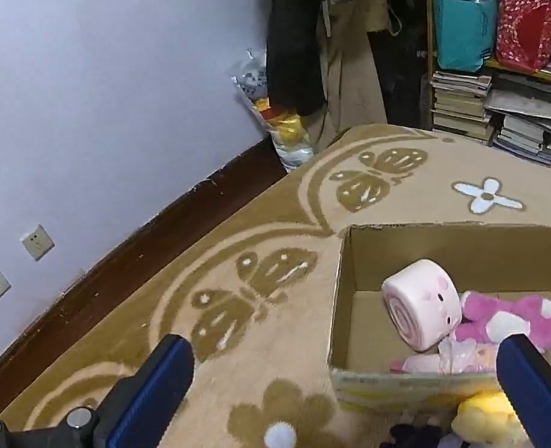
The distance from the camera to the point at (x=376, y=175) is fifty-eight centimetres.
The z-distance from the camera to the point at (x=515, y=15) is seventy-eight centimetres.
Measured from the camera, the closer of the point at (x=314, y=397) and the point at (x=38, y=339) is the point at (x=314, y=397).
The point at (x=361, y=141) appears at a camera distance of sixty-eight centimetres.
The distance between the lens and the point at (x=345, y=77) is one hundred eighteen centimetres.
